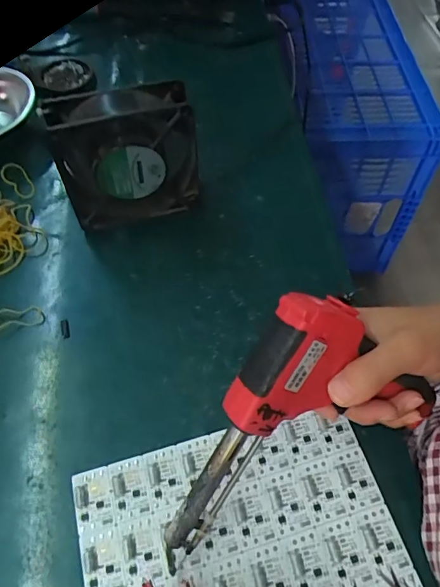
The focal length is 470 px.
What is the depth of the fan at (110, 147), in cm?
43.2
